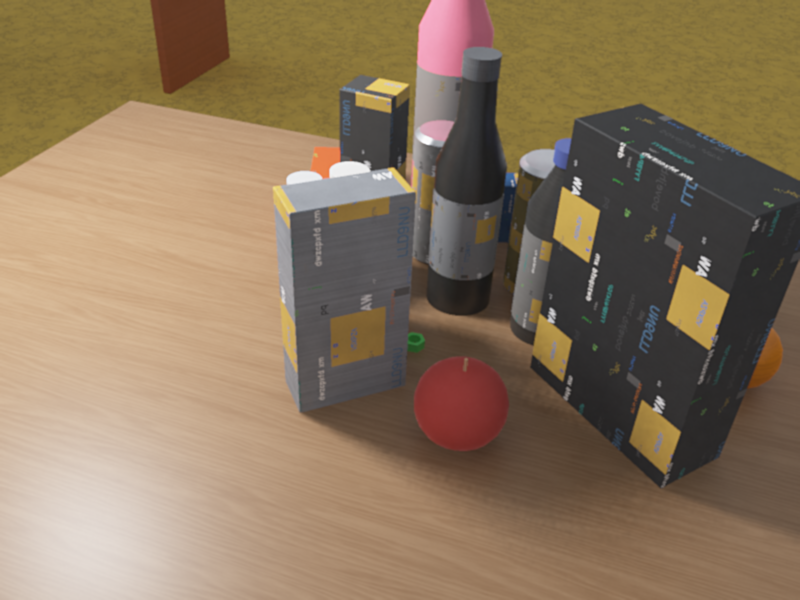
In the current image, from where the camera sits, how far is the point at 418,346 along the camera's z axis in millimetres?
666

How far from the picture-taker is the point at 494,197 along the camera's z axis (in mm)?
649

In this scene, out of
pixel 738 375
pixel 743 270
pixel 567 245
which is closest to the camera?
pixel 743 270

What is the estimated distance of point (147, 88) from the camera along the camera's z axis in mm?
2916

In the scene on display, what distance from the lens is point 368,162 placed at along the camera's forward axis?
0.665m

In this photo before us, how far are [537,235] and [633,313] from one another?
122mm

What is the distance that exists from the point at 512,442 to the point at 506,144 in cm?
216.4

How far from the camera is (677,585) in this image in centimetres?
49.5

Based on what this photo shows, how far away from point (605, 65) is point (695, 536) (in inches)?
121.63

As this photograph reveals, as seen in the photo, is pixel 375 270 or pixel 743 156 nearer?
pixel 743 156

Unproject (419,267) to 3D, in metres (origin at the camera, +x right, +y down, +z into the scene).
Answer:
(0.019, -0.032, 0.775)

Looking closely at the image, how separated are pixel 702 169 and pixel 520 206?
229 millimetres

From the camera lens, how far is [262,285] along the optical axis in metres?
0.740

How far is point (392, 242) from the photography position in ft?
1.793

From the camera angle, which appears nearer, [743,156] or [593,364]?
[743,156]

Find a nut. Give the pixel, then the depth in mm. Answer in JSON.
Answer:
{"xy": [417, 344], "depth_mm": 665}

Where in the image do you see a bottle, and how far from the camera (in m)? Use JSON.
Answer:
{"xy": [468, 193], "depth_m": 0.640}

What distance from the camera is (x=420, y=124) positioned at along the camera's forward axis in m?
0.836

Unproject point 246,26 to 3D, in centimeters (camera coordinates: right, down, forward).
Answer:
(-69.6, -123.9, 355.1)
